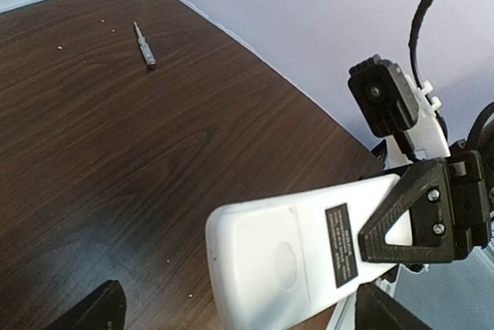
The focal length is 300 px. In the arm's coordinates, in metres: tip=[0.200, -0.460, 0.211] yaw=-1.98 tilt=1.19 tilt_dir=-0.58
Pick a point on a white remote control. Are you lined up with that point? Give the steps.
White remote control: pixel (282, 267)
Where the gripper would land if lowered straight down: (237, 302)
Gap right in the image ≈ 0.017 m
Gap up in the image ≈ 0.014 m
Image right, in the arm's axes = (cos(yaw), sin(yaw)) = (cos(-1.98), sin(-1.98)) = (-0.398, -0.917)
Image up, in the arm's axes = (-sin(yaw), cos(yaw)) = (0.917, -0.398)
Move = gap right * image right + gap up * image up = 0.017 * (-0.398, -0.917) + 0.014 * (0.917, -0.398) = (0.006, -0.021) m
New position = tip + move = (0.200, -0.460) + (0.006, -0.021) = (0.206, -0.481) m
Length of the move = sqrt(0.006^2 + (-0.021)^2) = 0.022 m
Lined up (within 0.02 m)? 0.022 >= 0.02, so no
